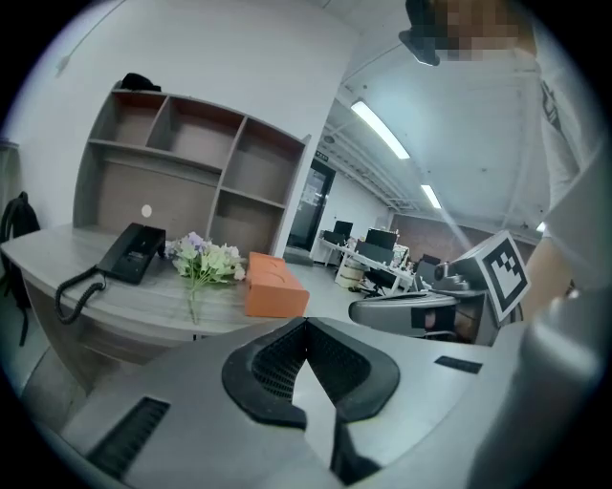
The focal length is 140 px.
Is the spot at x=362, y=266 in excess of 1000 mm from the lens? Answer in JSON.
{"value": true}
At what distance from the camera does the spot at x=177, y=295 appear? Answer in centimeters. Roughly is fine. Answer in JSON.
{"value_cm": 25}
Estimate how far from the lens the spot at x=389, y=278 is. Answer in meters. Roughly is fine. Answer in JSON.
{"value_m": 2.38}
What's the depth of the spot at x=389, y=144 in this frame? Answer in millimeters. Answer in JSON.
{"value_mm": 1583}
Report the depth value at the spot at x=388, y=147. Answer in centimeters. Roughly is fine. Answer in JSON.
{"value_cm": 211}
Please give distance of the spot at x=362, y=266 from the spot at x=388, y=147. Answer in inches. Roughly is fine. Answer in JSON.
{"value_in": 94}
